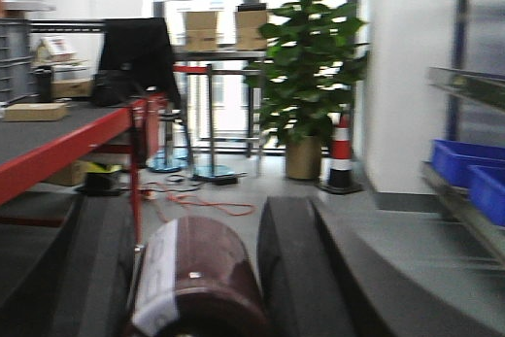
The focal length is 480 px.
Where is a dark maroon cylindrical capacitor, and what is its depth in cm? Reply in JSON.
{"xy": [201, 282], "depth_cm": 8.5}
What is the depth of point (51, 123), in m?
1.79
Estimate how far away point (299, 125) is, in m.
3.68
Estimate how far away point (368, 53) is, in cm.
361.0
